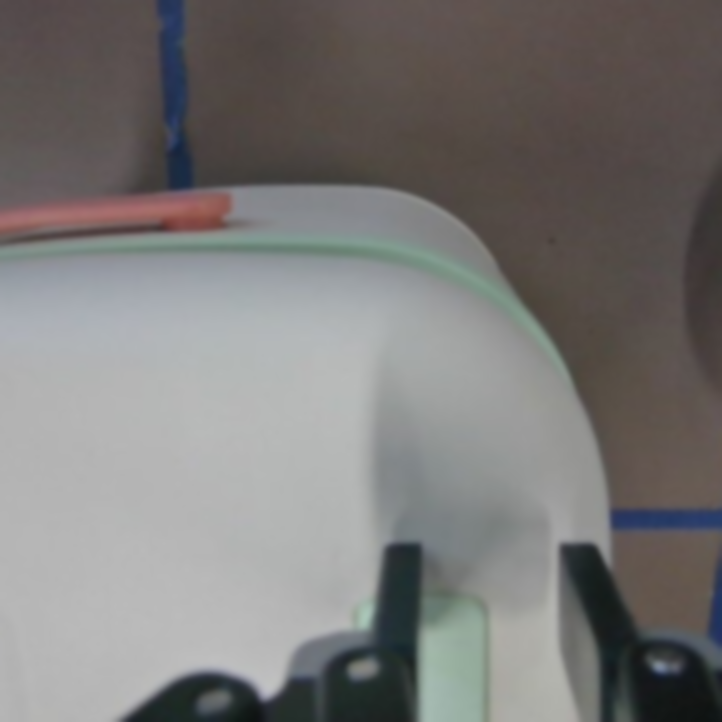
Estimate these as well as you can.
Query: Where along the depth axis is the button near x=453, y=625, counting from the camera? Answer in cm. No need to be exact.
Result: 17
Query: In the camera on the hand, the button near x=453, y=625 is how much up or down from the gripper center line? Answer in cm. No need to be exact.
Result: down: 1
